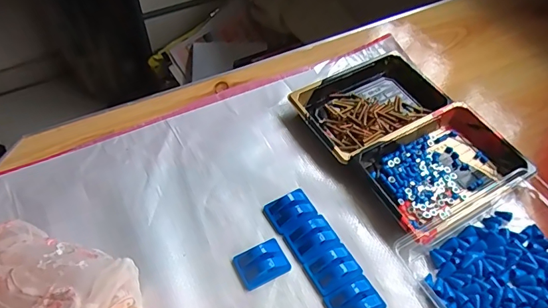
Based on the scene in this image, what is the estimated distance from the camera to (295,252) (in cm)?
39.9

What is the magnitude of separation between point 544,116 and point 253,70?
1.178 ft

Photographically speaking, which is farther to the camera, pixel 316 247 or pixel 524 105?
pixel 524 105

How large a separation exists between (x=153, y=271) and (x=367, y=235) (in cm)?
20.2

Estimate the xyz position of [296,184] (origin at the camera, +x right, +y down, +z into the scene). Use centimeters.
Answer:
(2.3, 3.1, 44.3)

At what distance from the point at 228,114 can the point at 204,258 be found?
0.573 ft

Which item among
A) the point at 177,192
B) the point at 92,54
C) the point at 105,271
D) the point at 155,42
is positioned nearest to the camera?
the point at 105,271

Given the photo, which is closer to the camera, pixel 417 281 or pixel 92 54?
pixel 417 281

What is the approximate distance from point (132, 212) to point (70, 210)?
6.1 centimetres

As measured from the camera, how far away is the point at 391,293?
1.234ft

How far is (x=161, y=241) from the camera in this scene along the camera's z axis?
0.399 meters

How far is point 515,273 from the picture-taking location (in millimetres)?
386

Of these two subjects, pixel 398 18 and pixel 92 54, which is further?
pixel 92 54

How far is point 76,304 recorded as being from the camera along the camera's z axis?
0.940 ft

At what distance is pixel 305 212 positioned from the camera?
41.3 cm

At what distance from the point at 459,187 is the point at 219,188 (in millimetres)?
248

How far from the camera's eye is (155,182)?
438 mm

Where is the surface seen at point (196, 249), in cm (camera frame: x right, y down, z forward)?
(-7.2, 8.9, 39.7)

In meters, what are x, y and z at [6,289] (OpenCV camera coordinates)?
(-0.185, 0.094, 0.295)

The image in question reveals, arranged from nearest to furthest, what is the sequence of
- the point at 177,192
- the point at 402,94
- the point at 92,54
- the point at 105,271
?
the point at 105,271
the point at 177,192
the point at 402,94
the point at 92,54

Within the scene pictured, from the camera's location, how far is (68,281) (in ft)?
0.975

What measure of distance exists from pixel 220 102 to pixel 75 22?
3.854ft

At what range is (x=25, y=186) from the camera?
431mm
